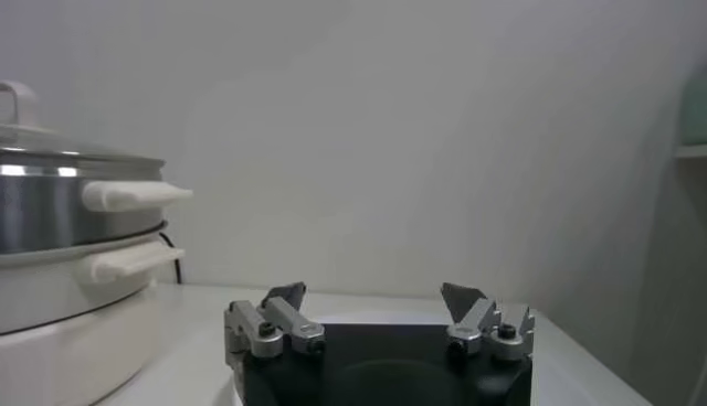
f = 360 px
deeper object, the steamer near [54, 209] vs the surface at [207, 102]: the surface at [207, 102]
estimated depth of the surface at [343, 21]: 0.60 metres
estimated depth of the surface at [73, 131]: 0.66 metres
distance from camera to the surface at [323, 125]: 0.62 metres
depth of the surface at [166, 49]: 0.63 metres
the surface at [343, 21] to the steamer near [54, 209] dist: 0.50 metres
